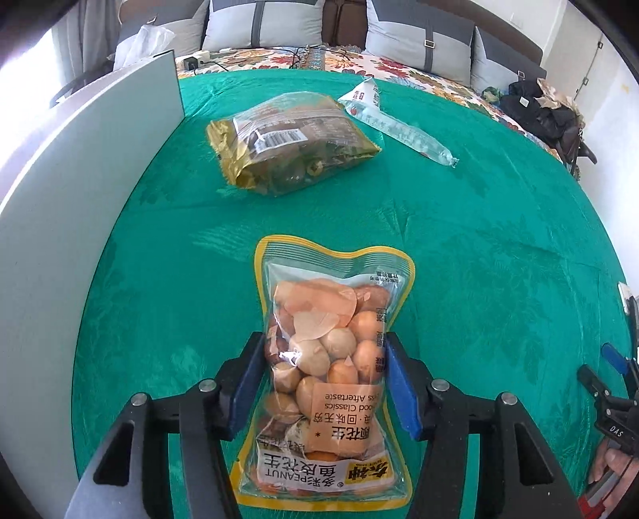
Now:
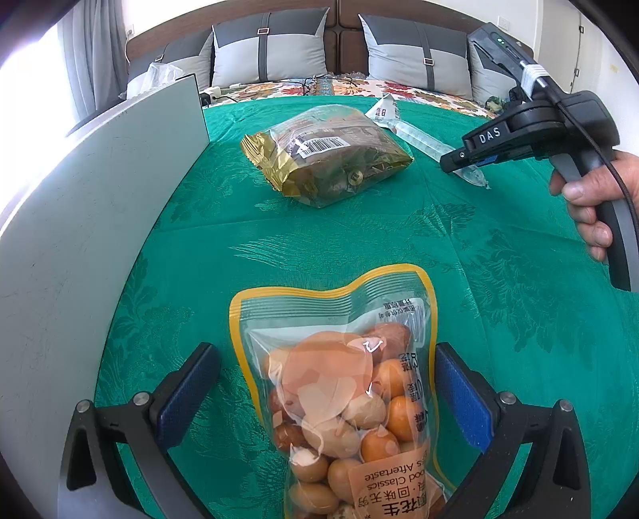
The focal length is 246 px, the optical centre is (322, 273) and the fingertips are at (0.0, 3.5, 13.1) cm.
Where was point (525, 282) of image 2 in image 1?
[476, 288]
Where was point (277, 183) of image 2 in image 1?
[232, 177]
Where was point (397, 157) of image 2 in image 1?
[361, 149]
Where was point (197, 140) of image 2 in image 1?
[171, 117]
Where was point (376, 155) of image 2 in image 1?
[336, 147]
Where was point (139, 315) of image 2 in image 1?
[109, 298]
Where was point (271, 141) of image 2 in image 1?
[233, 130]
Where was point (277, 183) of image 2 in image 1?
[232, 176]
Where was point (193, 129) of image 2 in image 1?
[167, 106]
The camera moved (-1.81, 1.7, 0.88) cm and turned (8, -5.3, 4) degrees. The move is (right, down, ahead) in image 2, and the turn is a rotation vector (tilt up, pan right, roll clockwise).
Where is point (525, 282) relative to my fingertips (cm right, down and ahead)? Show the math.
Same point in image 1: (476, 288)
Lens distortion: large, but it has little effect on this depth
Corrected for the turn = (476, 288) rotated by (-8, 5.3, -4) degrees = (515, 313)
Shift in y = 313 - 282 = 31 px
Pixels from centre = 313 - 273 = 40 px
Depth = (focal length · move down - pixels from centre · move ahead) / shift = (246 · 1.7 - 40 · 0.88) / 31 = (418.2 - 35.2) / 31 = 383 / 31 = 12.4 cm
Right of the camera ≈ 13.7 cm
Down from the camera ≈ 0.6 cm
From the fingertips = (right, down, depth) - fingertips = (13.7, 0.6, 12.4) - (0.0, 3.5, 13.1) = (13.7, -2.9, -0.7) cm
Is that point where the fingertips would close? no
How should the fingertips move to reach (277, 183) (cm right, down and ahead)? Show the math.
Same point in image 1: (232, 177)
Lens distortion: too large to triangulate
Estimated depth ≈ 13.9 cm
Right of the camera ≈ -2.7 cm
Down from the camera ≈ -5.4 cm
From the fingertips = (right, down, depth) - fingertips = (-2.7, -5.4, 13.9) - (0.0, 3.5, 13.1) = (-2.7, -8.9, 0.8) cm
Is that point where the fingertips would close? no
